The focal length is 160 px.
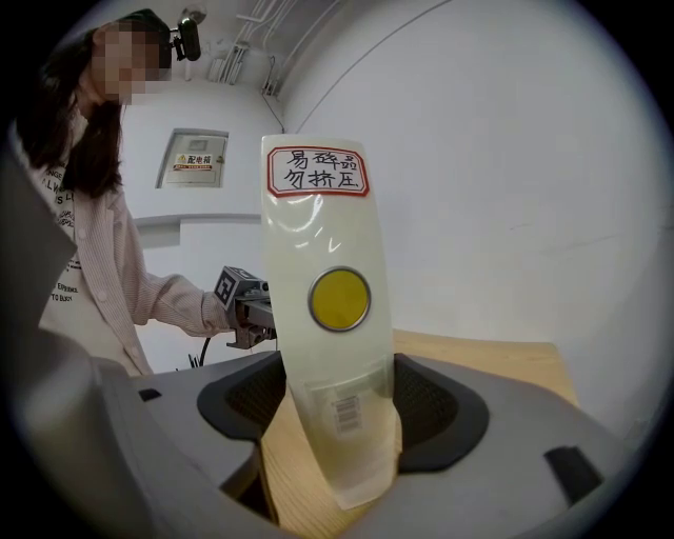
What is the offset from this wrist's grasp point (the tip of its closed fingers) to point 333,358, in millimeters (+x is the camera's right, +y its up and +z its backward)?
(4, 12, 36)

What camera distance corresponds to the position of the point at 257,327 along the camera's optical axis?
0.935 feet

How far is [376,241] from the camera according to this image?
7.7 cm

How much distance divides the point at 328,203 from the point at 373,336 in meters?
0.067

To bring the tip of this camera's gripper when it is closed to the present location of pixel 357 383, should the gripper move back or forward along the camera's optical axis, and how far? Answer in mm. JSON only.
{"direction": "back", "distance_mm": 34}

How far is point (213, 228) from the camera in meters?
0.849

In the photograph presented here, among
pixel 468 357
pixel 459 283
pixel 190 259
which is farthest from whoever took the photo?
pixel 190 259

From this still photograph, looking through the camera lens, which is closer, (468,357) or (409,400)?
(409,400)

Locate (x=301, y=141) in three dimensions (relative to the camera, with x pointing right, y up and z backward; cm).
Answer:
(-1.8, 6.5, -6.5)

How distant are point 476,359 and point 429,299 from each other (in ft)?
0.735

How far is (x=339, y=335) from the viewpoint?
71 mm

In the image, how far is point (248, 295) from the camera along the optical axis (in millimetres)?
274

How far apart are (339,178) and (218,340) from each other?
1156 mm

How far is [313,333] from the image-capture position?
6.9 cm

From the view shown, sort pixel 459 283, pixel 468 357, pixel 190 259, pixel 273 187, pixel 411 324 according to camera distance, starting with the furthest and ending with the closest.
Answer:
pixel 190 259 → pixel 411 324 → pixel 459 283 → pixel 468 357 → pixel 273 187

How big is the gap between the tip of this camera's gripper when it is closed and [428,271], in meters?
0.463

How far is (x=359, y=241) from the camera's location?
0.074 metres

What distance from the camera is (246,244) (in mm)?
979

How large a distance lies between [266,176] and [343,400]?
0.382 feet

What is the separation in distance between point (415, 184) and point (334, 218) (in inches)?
21.05

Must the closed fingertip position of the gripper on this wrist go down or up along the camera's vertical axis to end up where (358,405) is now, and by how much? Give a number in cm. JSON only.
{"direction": "down", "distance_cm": 2.1}

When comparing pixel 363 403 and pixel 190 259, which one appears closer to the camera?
pixel 363 403

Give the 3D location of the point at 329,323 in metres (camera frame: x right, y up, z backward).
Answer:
(-0.004, -0.023, -0.070)

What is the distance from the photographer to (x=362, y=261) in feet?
0.244

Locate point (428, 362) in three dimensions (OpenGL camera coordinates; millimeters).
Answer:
(44, -44, -66)

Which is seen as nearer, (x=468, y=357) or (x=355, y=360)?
(x=355, y=360)

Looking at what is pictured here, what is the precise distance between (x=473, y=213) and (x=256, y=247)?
3.767 feet
